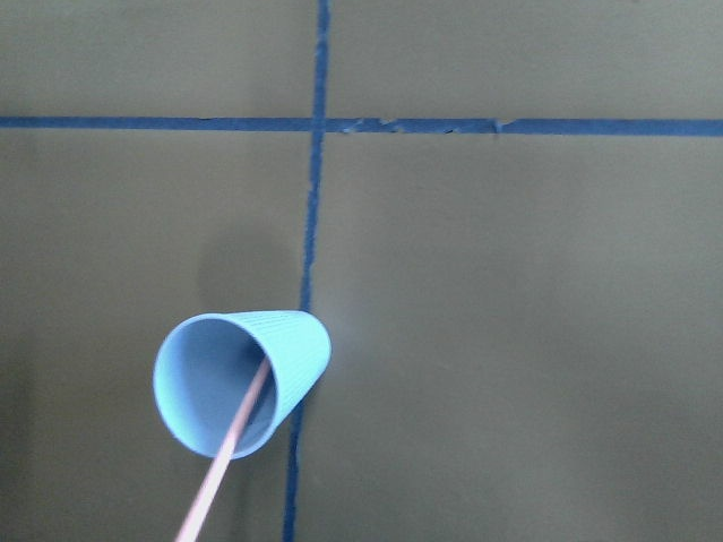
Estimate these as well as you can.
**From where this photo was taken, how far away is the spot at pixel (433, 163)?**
The spot at pixel (433, 163) sits about 35.5 centimetres away.

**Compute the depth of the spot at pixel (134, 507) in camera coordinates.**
45.2 centimetres, roughly.

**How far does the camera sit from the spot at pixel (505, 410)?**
Somewhere near 35.2 centimetres.

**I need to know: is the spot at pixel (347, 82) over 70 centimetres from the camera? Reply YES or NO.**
NO

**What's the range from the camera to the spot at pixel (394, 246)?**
Its depth is about 36.7 centimetres.

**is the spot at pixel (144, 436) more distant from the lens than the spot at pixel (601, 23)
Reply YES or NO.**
YES

